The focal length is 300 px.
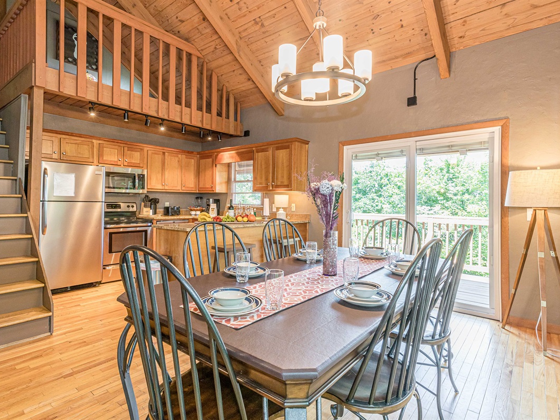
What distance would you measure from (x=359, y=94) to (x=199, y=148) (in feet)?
15.8

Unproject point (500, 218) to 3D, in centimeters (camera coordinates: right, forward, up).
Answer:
(225, 314, -8)

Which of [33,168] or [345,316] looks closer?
[345,316]

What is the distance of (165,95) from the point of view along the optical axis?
217 inches

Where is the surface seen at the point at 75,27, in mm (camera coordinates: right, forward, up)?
(-3428, 5016, 3061)

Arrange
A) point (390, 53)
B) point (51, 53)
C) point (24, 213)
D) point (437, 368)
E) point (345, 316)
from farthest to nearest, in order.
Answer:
point (51, 53) > point (390, 53) > point (24, 213) > point (437, 368) > point (345, 316)

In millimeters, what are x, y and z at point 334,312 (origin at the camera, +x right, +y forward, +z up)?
(221, 1247, -421)

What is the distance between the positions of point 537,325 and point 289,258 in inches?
93.4

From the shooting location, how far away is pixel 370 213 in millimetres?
4048

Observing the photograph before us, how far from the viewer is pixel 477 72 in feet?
10.7

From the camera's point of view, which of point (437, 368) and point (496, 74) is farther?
point (496, 74)

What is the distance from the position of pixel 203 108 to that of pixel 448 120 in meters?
3.38

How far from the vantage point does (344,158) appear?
424 cm

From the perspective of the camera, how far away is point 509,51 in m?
3.09

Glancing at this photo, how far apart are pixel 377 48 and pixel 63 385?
4.39 metres

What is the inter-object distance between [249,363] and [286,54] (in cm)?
188

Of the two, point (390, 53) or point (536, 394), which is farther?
point (390, 53)

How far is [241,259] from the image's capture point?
184 centimetres

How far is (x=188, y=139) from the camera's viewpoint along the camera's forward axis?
6184 millimetres

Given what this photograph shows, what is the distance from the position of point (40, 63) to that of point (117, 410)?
3.36m

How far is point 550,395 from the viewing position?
1.93 m

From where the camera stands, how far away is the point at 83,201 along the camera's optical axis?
12.9ft

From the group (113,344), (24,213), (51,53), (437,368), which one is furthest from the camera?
(51,53)
